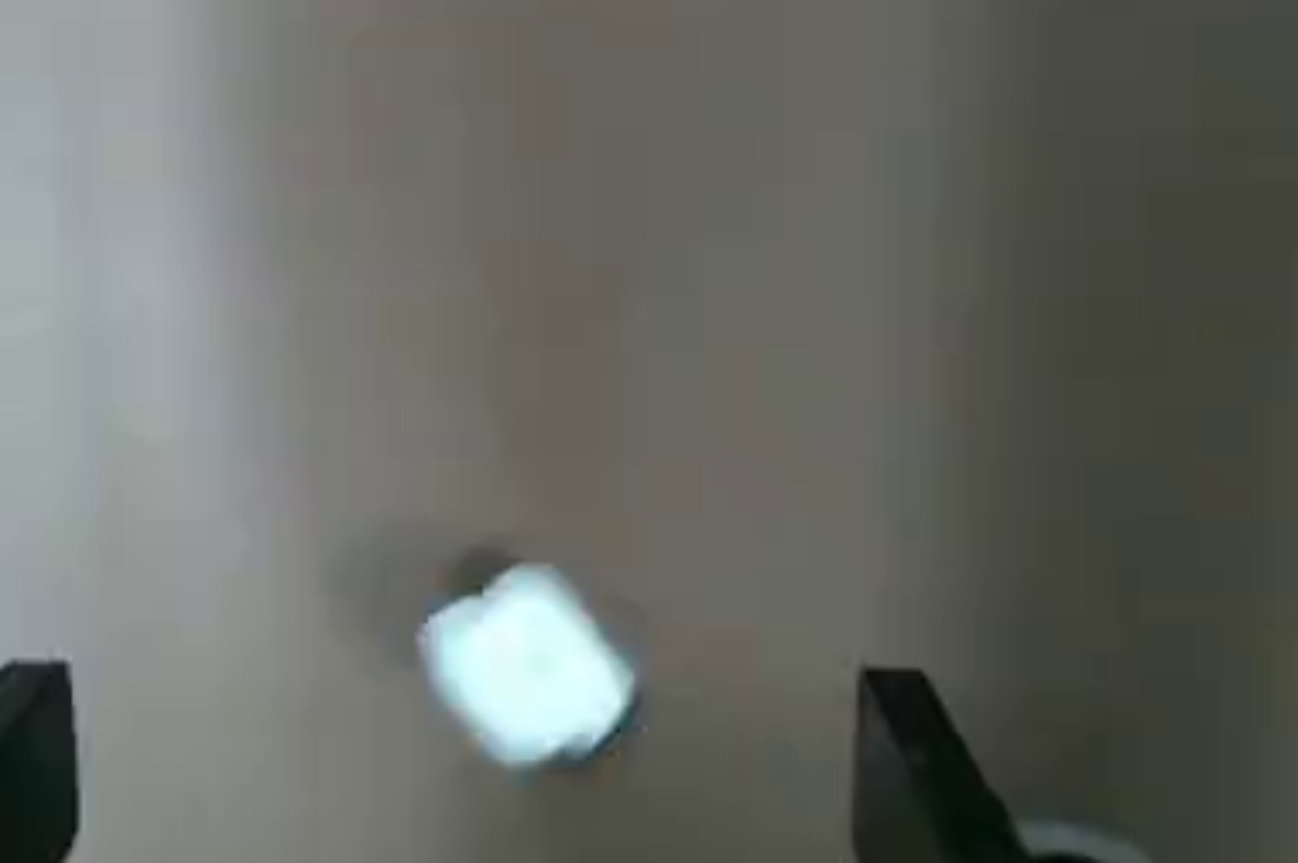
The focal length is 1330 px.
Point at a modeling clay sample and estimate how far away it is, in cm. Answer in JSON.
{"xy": [529, 669], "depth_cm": 29.6}
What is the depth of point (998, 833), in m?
0.106
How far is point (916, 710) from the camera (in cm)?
12.6
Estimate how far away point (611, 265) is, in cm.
28.9
